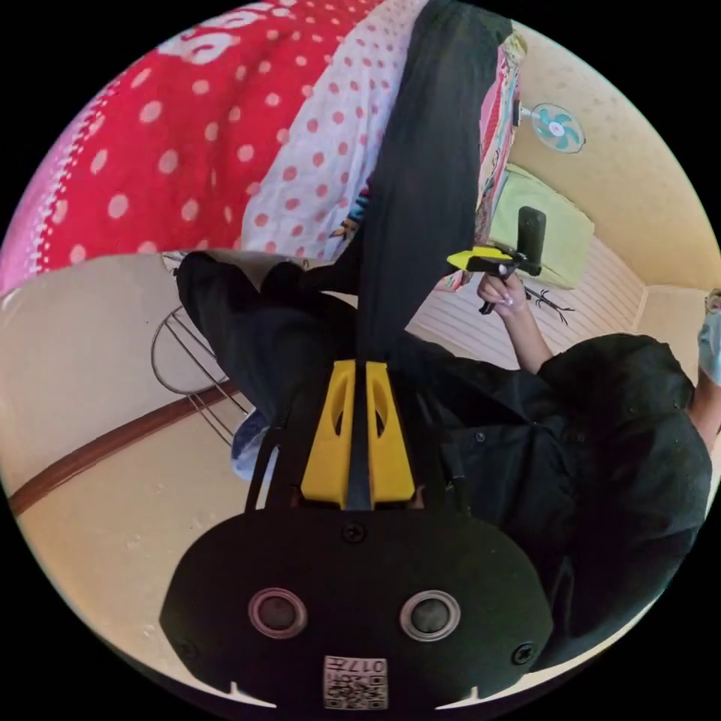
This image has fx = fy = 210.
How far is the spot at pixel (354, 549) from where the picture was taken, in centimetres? 4.2 centimetres
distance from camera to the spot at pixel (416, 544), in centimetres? 4.3 centimetres
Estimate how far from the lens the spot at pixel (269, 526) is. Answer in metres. 0.045 metres
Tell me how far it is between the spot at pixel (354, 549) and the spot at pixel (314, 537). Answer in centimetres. 1.1 centimetres
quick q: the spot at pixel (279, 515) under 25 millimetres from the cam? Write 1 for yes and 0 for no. 0
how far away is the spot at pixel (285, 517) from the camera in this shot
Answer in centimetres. 4.8 centimetres
